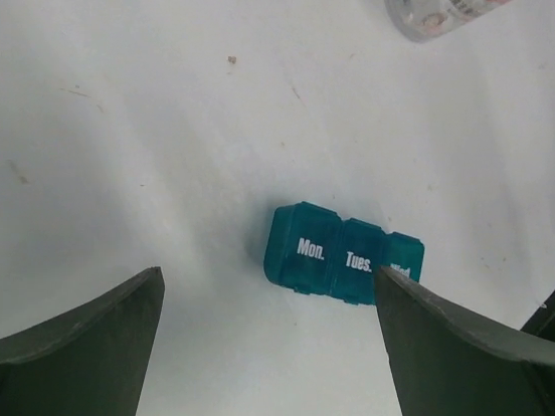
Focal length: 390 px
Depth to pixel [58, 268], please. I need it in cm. 14.9 cm
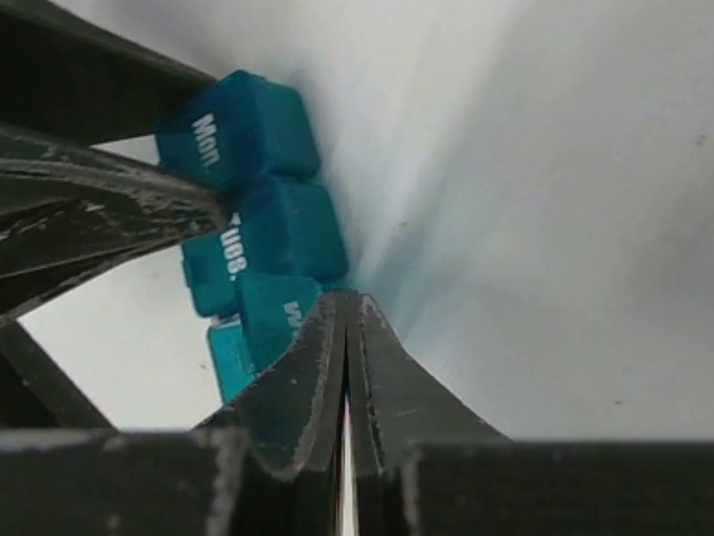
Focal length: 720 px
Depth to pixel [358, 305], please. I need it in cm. 13.3 cm
